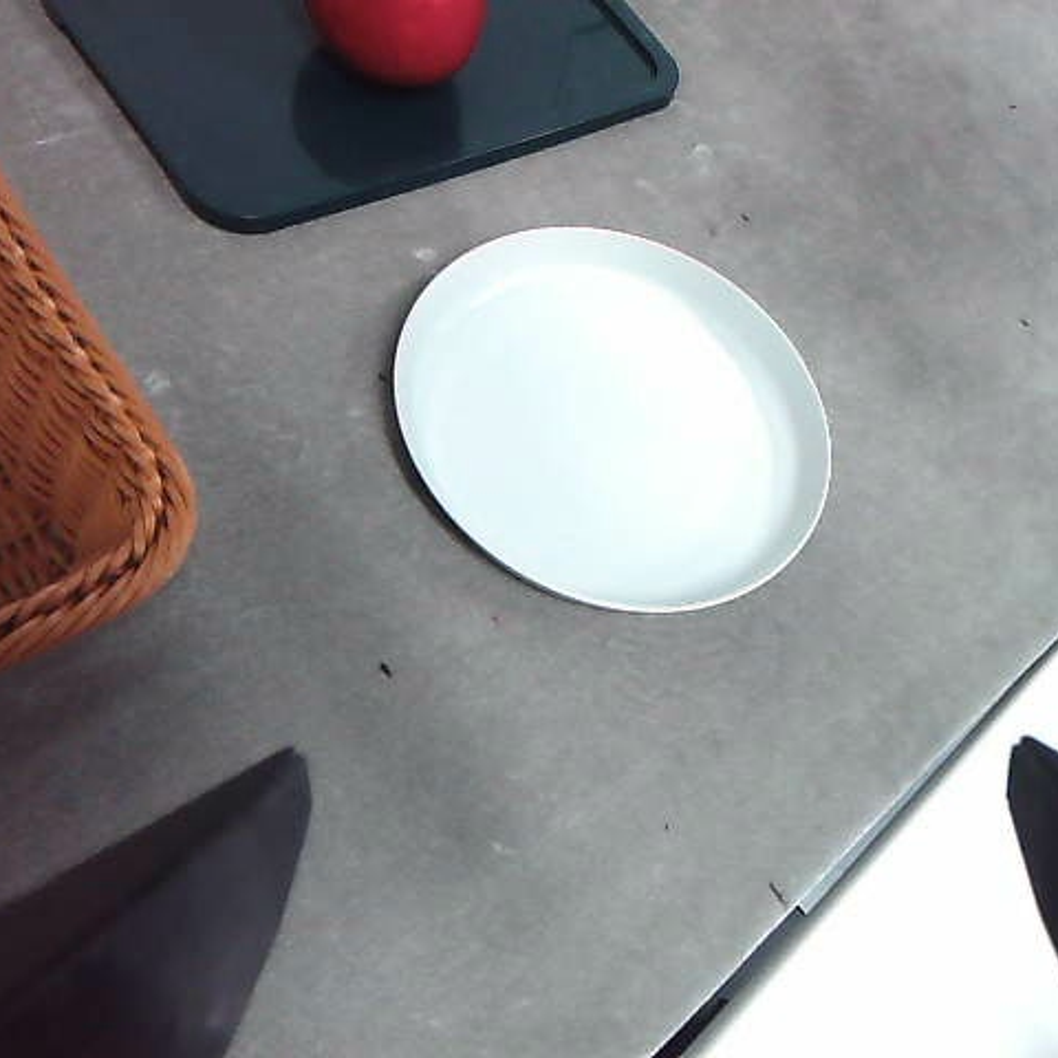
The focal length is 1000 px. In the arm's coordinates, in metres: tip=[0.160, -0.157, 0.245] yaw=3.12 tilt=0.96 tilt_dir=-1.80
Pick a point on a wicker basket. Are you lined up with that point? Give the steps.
Wicker basket: at (65, 483)
Spot straight below the gripper: (456, 1020)
Gap right in the picture ≈ -0.140 m
Gap up in the picture ≈ 0.142 m
Picture right, in the arm's axes = (cos(yaw), sin(yaw)) = (cos(3.12), sin(3.12)) = (-1.000, 0.022)
Picture up, in the arm's axes = (-sin(yaw), cos(yaw)) = (-0.022, -1.000)
Move = gap right · picture right + gap up · picture up = -0.140 · (-1.000, 0.022) + 0.142 · (-0.022, -1.000) = (0.137, -0.145) m
New position = tip + move = (0.160, -0.157) + (0.137, -0.145) = (0.297, -0.302) m
Length of the move = √(0.137² + (-0.145)²) = 0.199 m
Lined up (within 0.02 m)? 0.199 ≥ 0.02, so no
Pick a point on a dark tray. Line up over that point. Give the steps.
Dark tray: at (272, 137)
Spot straight below the gripper: (456, 1020)
Gap right in the picture ≈ -0.116 m
Gap up in the picture ≈ 0.335 m
Picture right, in the arm's axes = (cos(yaw), sin(yaw)) = (cos(3.12), sin(3.12)) = (-1.000, 0.022)
Picture up, in the arm's axes = (-sin(yaw), cos(yaw)) = (-0.022, -1.000)
Move = gap right · picture right + gap up · picture up = -0.116 · (-1.000, 0.022) + 0.335 · (-0.022, -1.000) = (0.109, -0.338) m
New position = tip + move = (0.160, -0.157) + (0.109, -0.338) = (0.269, -0.495) m
Length of the move = √(0.109² + (-0.338)²) = 0.355 m
Already lined up (within 0.02 m)? 0.355 ≥ 0.02, so no
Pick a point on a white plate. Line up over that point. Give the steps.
White plate: at (613, 419)
Spot straight below the gripper: (456, 1020)
Gap right in the picture ≈ 0.040 m
Gap up in the picture ≈ 0.230 m
Picture right, in the arm's axes = (cos(yaw), sin(yaw)) = (cos(3.12), sin(3.12)) = (-1.000, 0.022)
Picture up, in the arm's axes = (-sin(yaw), cos(yaw)) = (-0.022, -1.000)
Move = gap right · picture right + gap up · picture up = 0.040 · (-1.000, 0.022) + 0.230 · (-0.022, -1.000) = (-0.045, -0.229) m
New position = tip + move = (0.160, -0.157) + (-0.045, -0.229) = (0.115, -0.386) m
Length of the move = √((-0.045)² + (-0.229)²) = 0.233 m
Already lined up (within 0.02 m)? 0.233 ≥ 0.02, so no
